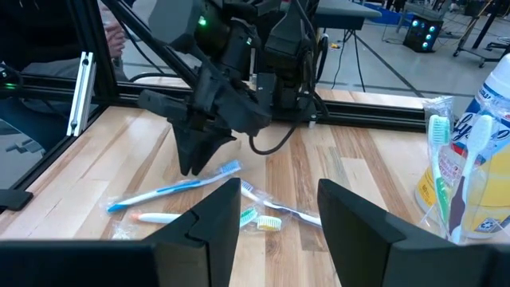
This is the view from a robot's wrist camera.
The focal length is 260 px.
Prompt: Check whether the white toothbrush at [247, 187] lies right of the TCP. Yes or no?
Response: No.

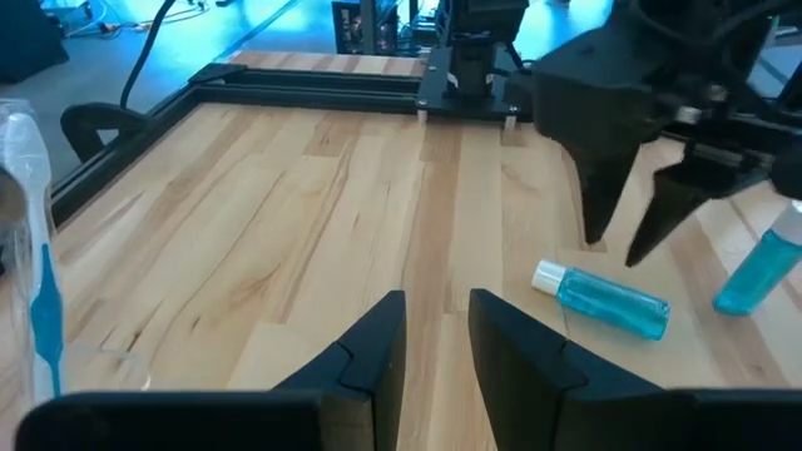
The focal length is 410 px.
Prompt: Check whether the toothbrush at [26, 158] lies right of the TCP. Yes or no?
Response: No.

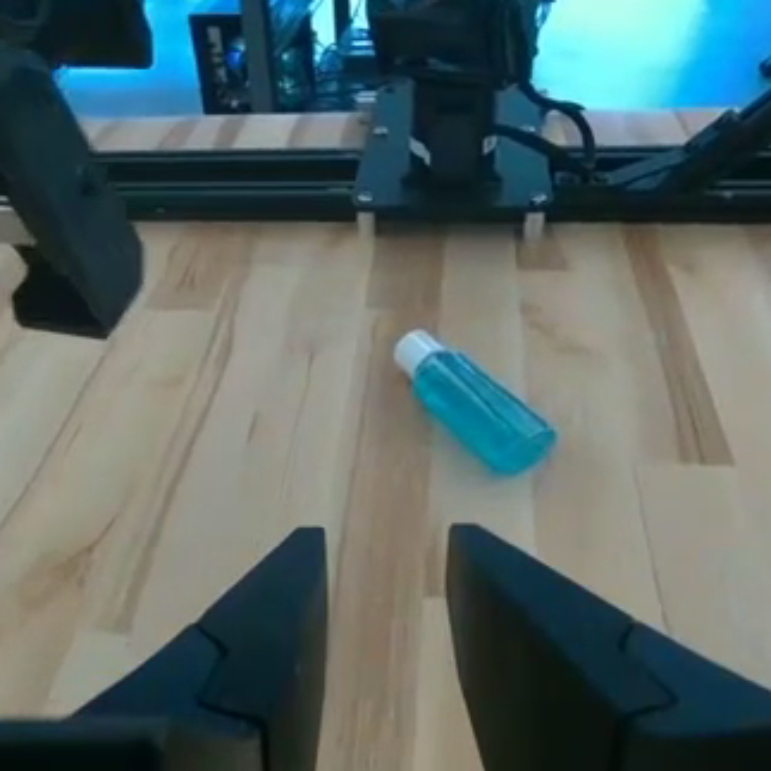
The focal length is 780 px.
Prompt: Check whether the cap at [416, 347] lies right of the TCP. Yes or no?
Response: Yes.

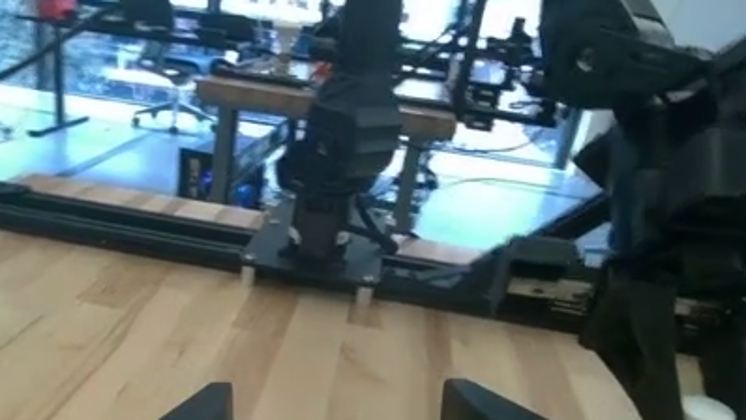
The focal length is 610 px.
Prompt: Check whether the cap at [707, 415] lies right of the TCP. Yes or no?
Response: Yes.

